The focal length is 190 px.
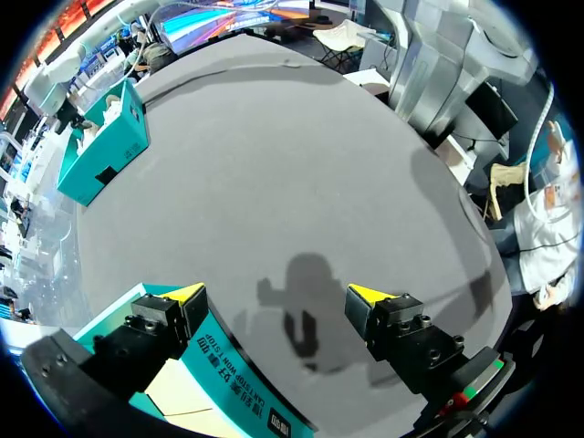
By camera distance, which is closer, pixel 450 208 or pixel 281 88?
pixel 450 208

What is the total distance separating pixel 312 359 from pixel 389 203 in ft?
1.01

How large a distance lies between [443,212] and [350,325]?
0.31 metres

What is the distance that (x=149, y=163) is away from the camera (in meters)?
0.38

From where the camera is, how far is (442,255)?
28.8 centimetres

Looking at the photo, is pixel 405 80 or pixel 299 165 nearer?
pixel 299 165

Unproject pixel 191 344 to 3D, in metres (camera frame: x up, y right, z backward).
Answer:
(-0.145, -0.109, -0.167)

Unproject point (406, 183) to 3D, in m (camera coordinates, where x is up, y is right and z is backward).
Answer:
(0.072, 0.250, -0.340)

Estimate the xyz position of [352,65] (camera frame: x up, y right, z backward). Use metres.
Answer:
(1.760, 0.768, -1.598)

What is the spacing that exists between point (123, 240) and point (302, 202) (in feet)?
1.32

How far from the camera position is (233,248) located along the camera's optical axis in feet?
1.02

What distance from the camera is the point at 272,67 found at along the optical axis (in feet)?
1.61

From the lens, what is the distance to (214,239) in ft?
1.04

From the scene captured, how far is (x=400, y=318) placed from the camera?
6.3 centimetres

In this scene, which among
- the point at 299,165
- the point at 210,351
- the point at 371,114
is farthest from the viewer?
the point at 371,114

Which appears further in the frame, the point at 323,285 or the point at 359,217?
the point at 359,217

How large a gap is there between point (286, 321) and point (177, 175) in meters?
0.36

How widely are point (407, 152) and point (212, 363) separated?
0.53 m

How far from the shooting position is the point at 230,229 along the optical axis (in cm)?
32.2

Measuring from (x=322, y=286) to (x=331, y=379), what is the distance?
0.558 ft

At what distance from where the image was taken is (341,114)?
404 mm

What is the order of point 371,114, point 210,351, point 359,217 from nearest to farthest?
point 210,351 < point 359,217 < point 371,114

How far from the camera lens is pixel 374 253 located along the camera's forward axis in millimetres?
300
